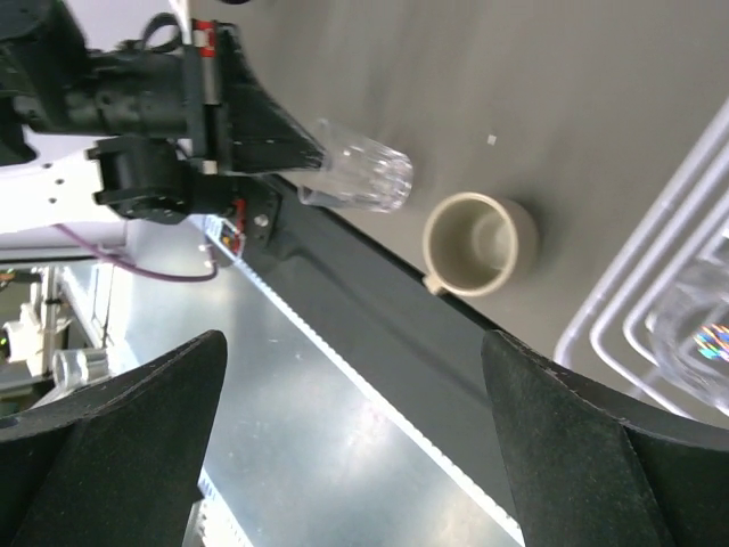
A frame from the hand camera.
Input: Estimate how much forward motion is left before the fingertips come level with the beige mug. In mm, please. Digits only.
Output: 157
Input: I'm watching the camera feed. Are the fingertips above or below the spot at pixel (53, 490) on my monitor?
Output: above
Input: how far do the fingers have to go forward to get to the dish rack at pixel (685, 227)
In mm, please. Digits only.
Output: 100
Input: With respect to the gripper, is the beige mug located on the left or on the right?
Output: right
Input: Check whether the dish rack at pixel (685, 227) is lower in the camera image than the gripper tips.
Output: no
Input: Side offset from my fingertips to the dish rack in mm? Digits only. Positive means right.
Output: 185
